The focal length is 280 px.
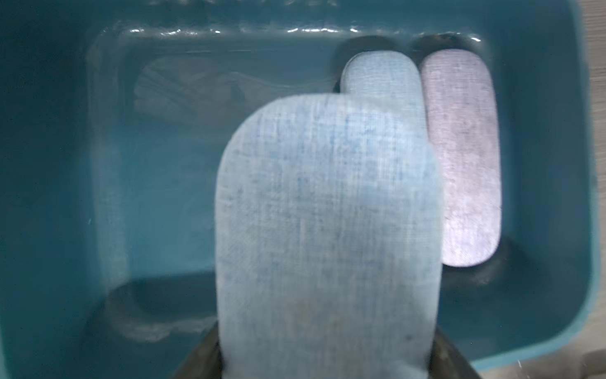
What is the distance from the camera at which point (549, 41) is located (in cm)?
17.5

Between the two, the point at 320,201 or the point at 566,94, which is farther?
the point at 566,94

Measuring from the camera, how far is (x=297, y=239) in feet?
0.206

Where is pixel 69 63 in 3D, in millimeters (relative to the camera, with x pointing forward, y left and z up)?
(181, 147, 75)

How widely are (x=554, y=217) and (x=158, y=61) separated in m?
0.295

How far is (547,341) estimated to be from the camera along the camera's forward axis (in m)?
0.168

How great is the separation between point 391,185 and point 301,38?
0.598 feet

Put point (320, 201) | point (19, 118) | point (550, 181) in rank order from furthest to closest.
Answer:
point (550, 181) > point (19, 118) > point (320, 201)

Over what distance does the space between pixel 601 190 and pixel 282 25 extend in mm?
341

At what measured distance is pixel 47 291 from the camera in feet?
0.536

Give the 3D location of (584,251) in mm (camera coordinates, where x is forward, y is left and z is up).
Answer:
(172, -184, -38)

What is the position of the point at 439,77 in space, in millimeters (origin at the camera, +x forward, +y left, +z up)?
(186, -96, 73)

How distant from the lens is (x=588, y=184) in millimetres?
167

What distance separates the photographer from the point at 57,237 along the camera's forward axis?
0.562 ft

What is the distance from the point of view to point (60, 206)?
0.570 ft

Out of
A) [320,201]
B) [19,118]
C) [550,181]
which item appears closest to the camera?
[320,201]

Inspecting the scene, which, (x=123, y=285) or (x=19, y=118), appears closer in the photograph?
(x=19, y=118)

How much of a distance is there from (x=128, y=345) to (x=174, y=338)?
0.091 ft

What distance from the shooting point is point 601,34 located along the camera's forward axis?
0.854 ft

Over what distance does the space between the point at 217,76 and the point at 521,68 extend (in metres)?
0.224

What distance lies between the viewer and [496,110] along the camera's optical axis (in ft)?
0.635

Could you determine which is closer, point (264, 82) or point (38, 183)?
point (38, 183)

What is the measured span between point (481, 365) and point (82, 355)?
23.9cm
